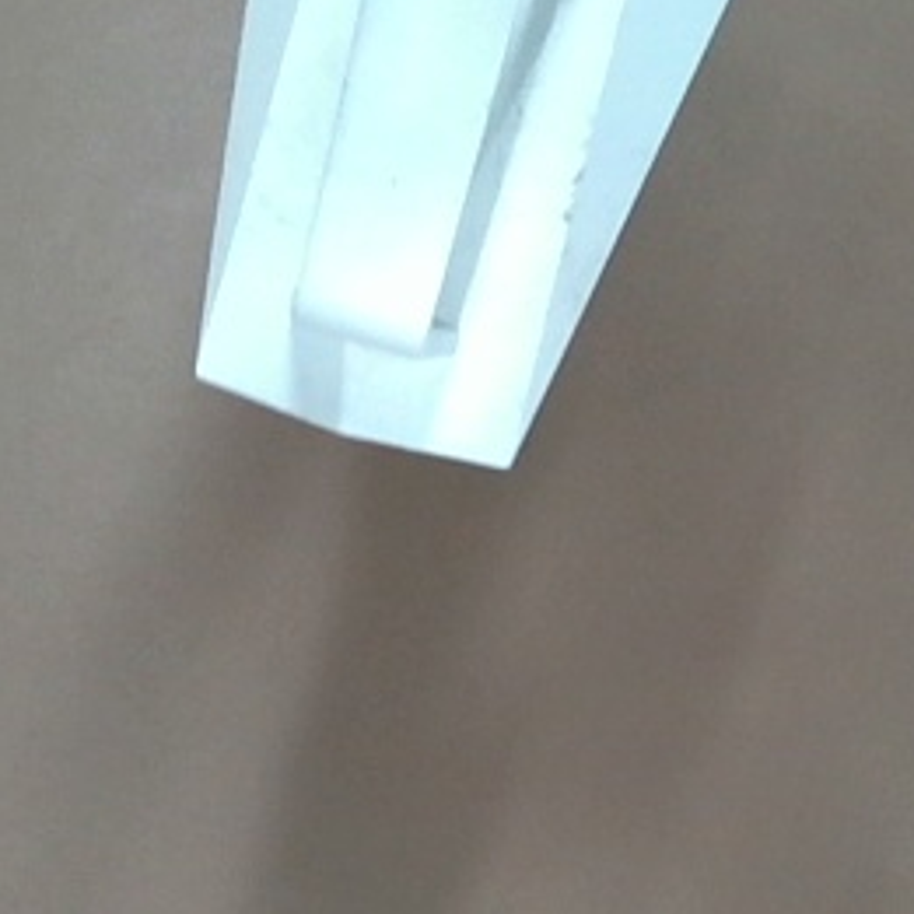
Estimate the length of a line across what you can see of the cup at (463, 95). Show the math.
True span ≈ 8.4 cm
Edge pixels: (243, 24), (656, 157)
Span in the image = √((656 - 243)² + (157 - 24)²) = 434 px
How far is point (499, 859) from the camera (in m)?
0.59
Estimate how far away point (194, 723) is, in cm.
57.7
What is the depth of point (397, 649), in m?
0.60
